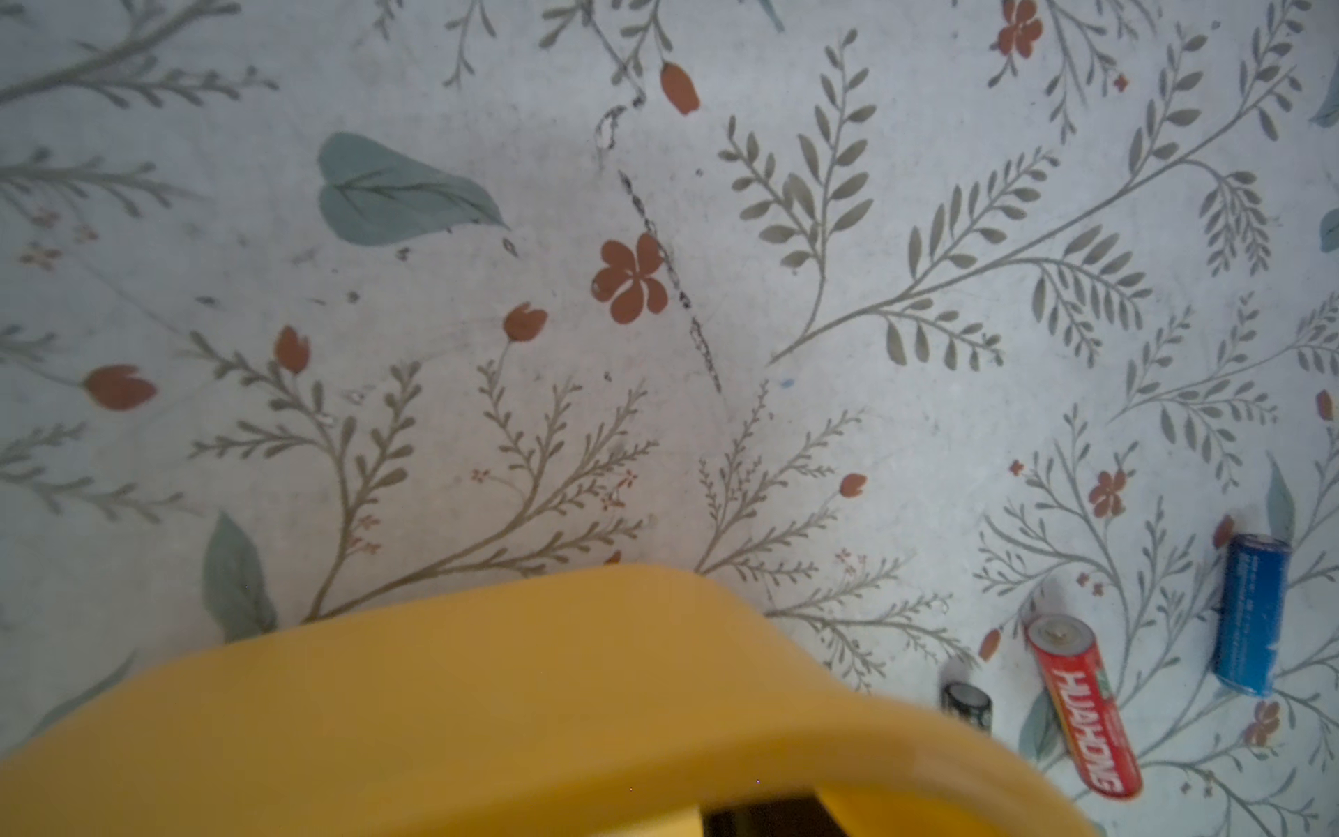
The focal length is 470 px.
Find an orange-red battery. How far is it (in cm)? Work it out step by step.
Position in the image: (1062, 640)
Edges: (1053, 616), (1121, 799)
Span in the image = sqrt((1121 - 1053)^2 + (799 - 616)^2) = 195 px
Physical span: about 5.3 cm
Depth = focal length * physical span / span in the image = 470 * 5.3 / 195 = 12.8 cm
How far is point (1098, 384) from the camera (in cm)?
11.8
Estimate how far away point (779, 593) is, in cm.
10.9
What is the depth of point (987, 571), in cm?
11.8
